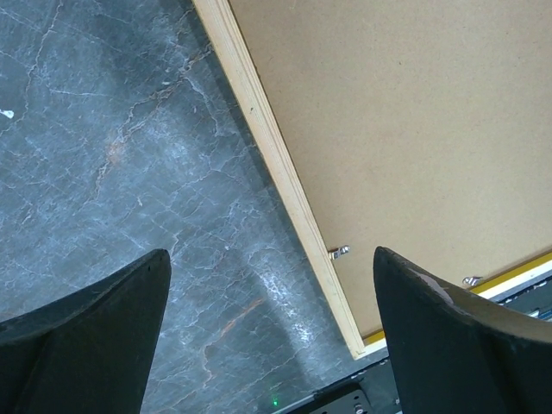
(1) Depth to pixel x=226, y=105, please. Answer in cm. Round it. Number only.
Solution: 22
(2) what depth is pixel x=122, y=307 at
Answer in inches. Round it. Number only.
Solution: 4
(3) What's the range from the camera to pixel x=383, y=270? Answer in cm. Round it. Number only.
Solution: 13
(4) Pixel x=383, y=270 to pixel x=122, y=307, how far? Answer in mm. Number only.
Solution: 86
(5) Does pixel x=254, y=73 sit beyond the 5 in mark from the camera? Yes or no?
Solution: yes
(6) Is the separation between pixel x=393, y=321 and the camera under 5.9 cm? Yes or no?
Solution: no
